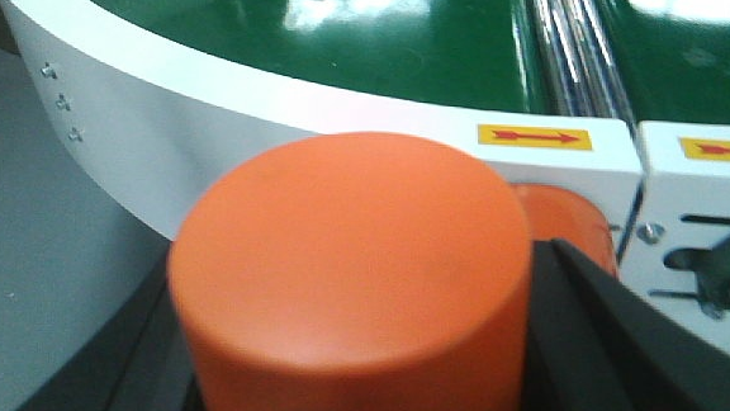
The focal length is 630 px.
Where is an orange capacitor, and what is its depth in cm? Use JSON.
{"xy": [350, 272], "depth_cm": 7.7}
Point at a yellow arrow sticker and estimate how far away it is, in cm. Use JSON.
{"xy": [491, 133], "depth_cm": 46.7}
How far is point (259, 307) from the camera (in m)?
0.07
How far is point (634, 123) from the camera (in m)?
0.55
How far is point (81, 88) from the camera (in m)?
0.61
